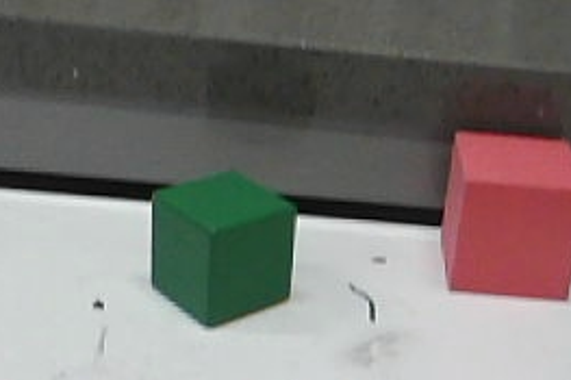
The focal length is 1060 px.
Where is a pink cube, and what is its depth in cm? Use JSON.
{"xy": [519, 190], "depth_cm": 49.6}
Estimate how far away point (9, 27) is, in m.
0.54
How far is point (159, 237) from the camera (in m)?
0.48
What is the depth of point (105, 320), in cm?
47.3
